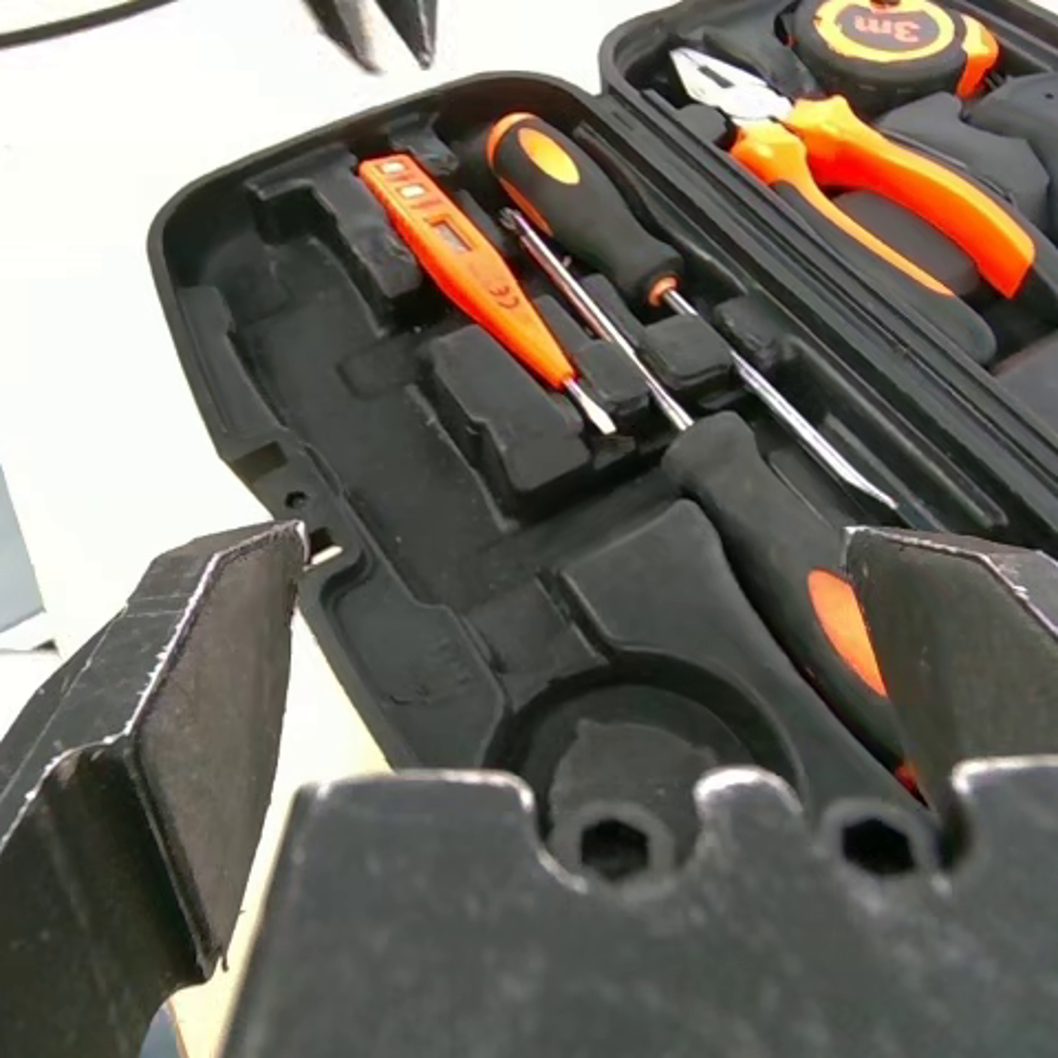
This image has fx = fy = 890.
If the camera were level and pointing due south, would the tape measure be toward the east or west?

west

Which half of a mirrored copy of this photo contains the tape measure, right or left?

left

